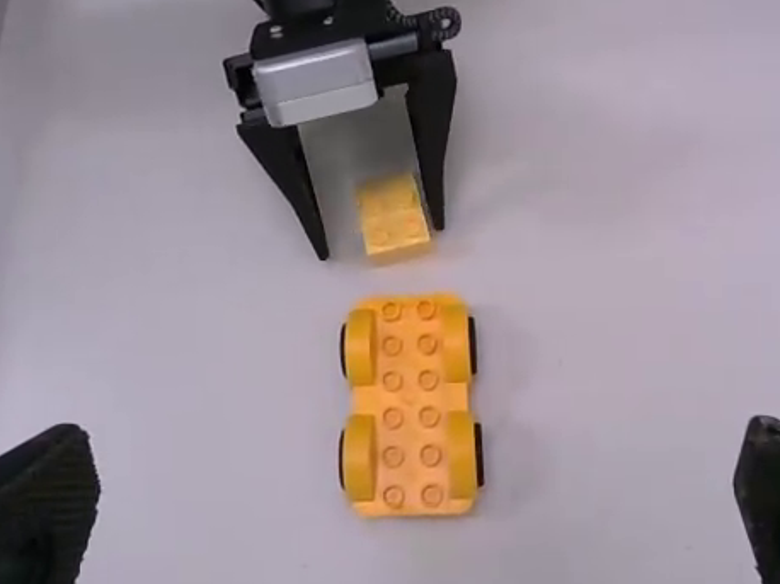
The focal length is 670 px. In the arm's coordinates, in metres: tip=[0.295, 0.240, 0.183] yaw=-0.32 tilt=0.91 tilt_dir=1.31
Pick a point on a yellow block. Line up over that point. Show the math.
Yellow block: pixel (412, 448)
Spot straight below the gripper: (455, 509)
Offset right in the image ~ -0.016 m
Offset up in the image ~ 0.024 m
Image right, in the arm's axes = (cos(yaw), sin(yaw)) = (cos(-0.32), sin(-0.32)) = (0.949, -0.315)
Image up, in the arm's axes = (-sin(yaw), cos(yaw)) = (0.315, 0.949)
Move = offset right * image right + offset up * image up = -0.016 * (0.949, -0.315) + 0.024 * (0.315, 0.949) = (-0.008, 0.028) m
Target = tip + move = (0.295, 0.240) + (-0.008, 0.028) = (0.287, 0.268) m
Length of the move = sqrt((-0.008)**2 + 0.028**2) = 0.029 m
Lined up before moving (within 0.02 m)? 0.029 >= 0.02, so no
